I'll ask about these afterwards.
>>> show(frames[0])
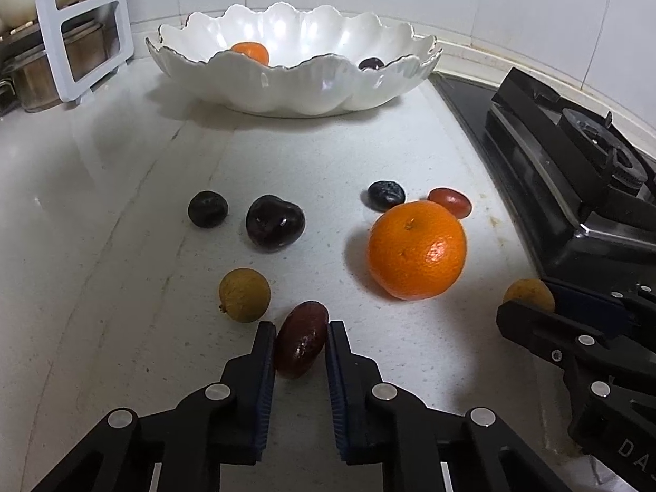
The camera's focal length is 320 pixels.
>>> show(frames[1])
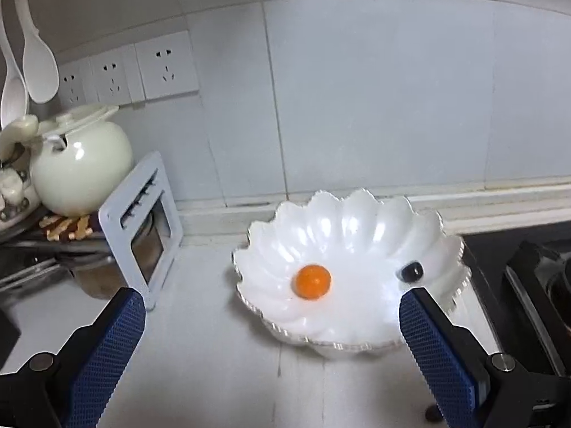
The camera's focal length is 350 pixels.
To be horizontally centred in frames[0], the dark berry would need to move right.
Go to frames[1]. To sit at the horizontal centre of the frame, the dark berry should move left.
